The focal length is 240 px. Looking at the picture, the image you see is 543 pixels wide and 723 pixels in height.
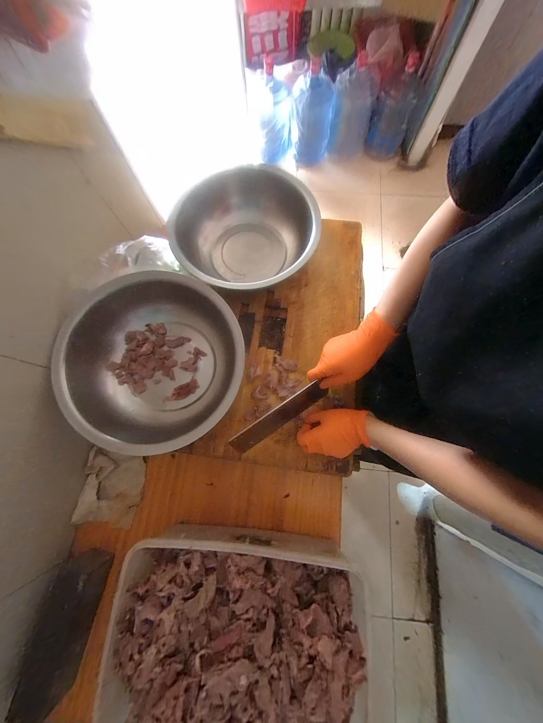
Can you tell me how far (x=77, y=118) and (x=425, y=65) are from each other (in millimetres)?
1976

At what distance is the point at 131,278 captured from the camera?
0.492 metres

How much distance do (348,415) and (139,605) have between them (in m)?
0.493

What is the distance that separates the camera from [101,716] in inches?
15.63

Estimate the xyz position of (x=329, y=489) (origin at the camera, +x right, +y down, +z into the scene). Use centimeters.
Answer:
(13.5, 29.9, 57.0)

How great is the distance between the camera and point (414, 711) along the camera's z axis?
1004 millimetres

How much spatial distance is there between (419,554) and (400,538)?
9.7cm

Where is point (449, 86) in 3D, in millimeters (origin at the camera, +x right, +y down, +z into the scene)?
(963, -1489, 1316)

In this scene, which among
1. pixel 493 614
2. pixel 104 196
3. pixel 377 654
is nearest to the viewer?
pixel 104 196

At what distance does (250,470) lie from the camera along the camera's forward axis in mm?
586

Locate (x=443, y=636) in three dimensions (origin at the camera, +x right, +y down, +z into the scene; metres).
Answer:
(0.743, 1.190, 1.055)

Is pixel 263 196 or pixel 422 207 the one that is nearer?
pixel 263 196

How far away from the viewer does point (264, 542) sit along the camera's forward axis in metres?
0.474

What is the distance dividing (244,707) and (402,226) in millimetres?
2107

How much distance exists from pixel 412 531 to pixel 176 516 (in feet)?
3.911

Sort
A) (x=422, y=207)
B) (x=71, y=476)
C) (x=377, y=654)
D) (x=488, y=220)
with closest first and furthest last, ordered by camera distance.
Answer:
(x=488, y=220) → (x=71, y=476) → (x=377, y=654) → (x=422, y=207)

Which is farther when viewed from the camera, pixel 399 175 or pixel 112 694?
pixel 399 175

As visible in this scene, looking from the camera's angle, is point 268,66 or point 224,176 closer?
point 224,176

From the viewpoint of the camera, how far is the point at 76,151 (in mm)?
451

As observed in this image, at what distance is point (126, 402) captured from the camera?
0.549 metres

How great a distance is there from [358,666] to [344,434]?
0.328 m

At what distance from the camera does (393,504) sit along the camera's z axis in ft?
3.988

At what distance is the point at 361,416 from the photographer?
45.2cm
